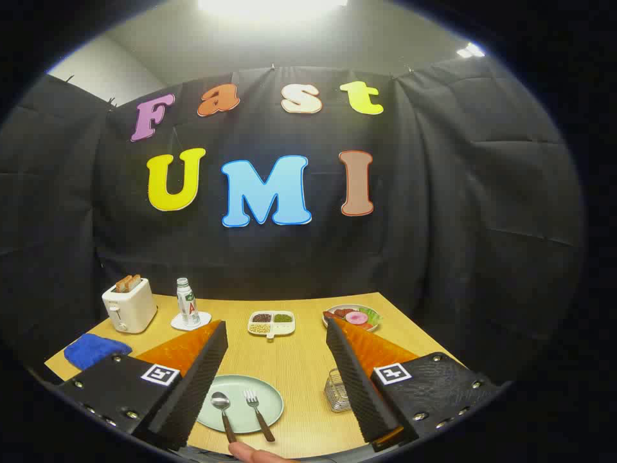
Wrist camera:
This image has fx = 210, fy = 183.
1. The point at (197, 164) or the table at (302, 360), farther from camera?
The point at (197, 164)
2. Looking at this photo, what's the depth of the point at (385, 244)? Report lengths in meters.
0.934m
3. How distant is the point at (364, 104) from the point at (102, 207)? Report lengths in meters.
1.595m
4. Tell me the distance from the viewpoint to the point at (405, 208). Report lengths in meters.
0.914m
